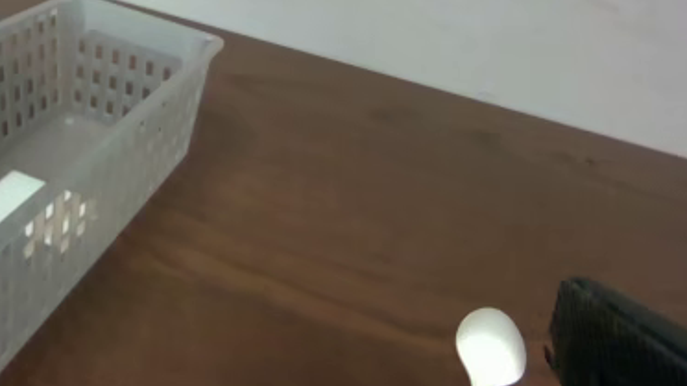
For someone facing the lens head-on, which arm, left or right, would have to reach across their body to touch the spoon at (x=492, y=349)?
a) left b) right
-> b) right
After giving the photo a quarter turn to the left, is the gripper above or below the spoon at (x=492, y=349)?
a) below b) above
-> a) below
